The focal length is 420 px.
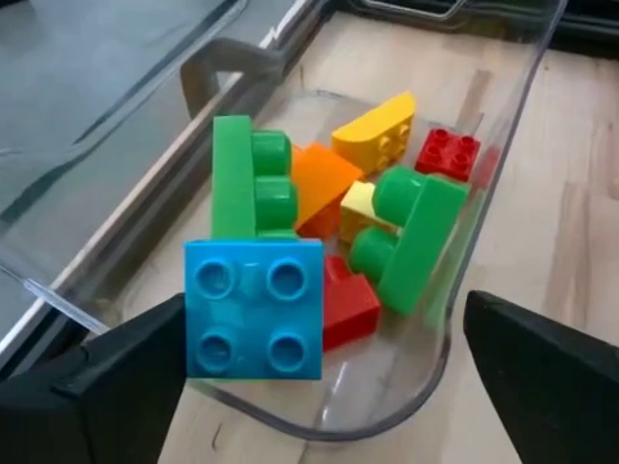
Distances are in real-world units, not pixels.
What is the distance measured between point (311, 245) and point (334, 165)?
0.432 ft

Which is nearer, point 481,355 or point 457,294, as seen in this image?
point 481,355

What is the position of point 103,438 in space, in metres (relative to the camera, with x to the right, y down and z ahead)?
(-0.033, 0.033, 0.064)

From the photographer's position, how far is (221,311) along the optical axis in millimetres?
97

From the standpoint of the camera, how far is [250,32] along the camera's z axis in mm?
300

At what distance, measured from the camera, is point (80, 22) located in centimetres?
209.7

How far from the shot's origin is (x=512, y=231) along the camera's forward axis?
0.240 metres

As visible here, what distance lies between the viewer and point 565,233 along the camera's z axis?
9.36 inches

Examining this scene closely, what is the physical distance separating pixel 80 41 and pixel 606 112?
2.319 meters

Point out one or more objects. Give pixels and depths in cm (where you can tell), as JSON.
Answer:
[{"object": "clear tub", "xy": [441, 328]}, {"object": "blue brick", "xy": [254, 311], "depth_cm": 9.7}, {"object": "piled bricks", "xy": [375, 205], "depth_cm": 19.4}]

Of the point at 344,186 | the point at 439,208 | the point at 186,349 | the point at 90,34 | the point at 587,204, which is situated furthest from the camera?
the point at 90,34

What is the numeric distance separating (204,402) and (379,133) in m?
0.166

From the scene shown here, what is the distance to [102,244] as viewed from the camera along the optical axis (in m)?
0.224

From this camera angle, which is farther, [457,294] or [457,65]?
[457,65]

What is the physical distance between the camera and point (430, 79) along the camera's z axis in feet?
1.040

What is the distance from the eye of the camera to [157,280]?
8.85 inches

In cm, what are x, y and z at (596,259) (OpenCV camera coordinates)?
(15.4, 1.5, 22.8)

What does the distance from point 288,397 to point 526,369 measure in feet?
0.421
